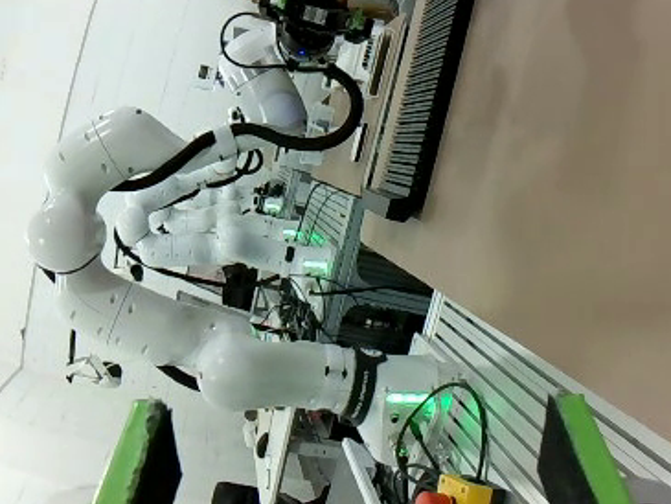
Q: Report the depth difference of point <50, 460> with respect to point <348, 238>. Answer in metres. A rough figure will do.
A: Roughly 1.9 meters farther from the camera.
Q: Distance of point <234, 435> from the lens (metres)? A rough figure will do.
A: I'd estimate 4.9 meters.
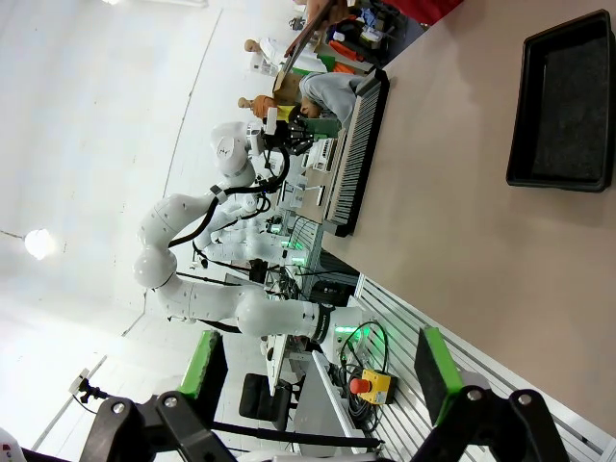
Q: Report the depth difference of point <80, 55> with respect to point <47, 330>. Answer in metres. A rough figure will do.
A: Roughly 0.8 meters farther from the camera.
Q: Distance of point <499, 316> from the lens (metres)? A rough figure will do.
A: I'd estimate 0.3 meters.
